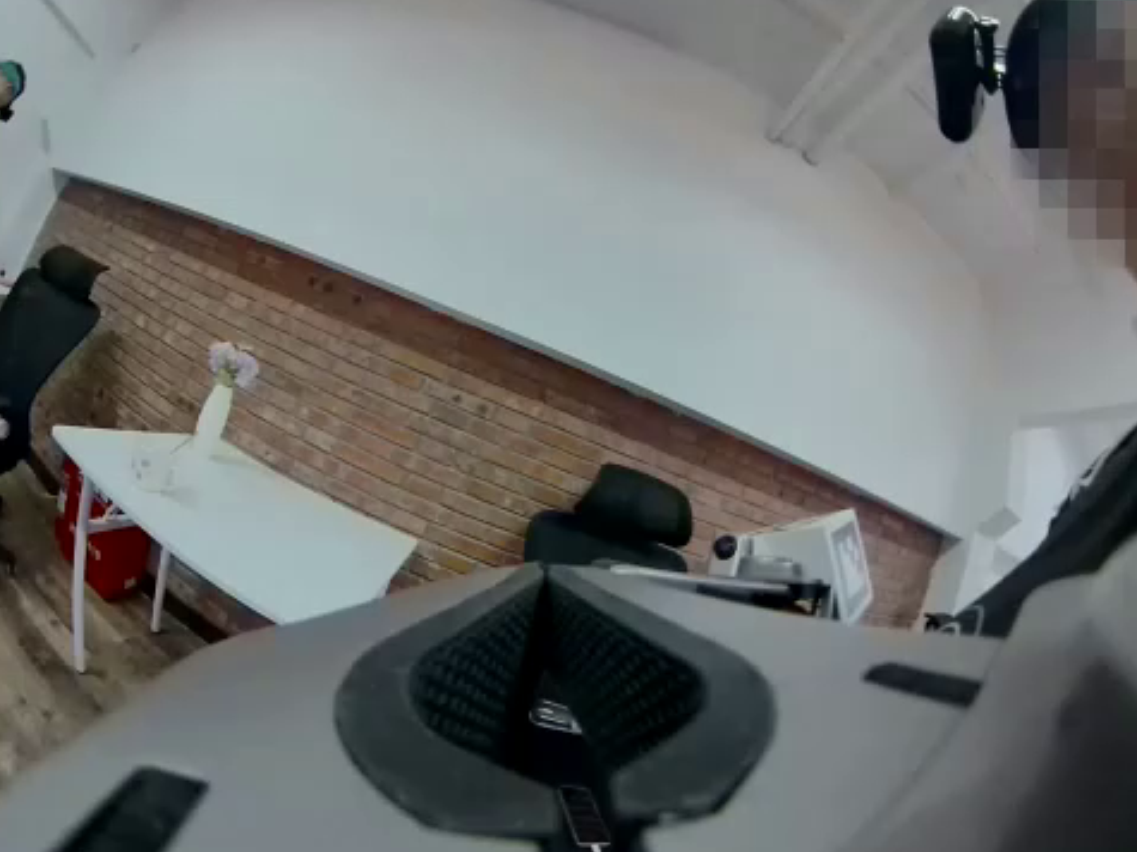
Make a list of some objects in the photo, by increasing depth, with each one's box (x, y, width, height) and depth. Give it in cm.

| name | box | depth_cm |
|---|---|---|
| white flower vase | [191, 383, 41, 77] | 79.6 |
| black office chair | [524, 464, 168, 108] | 94.2 |

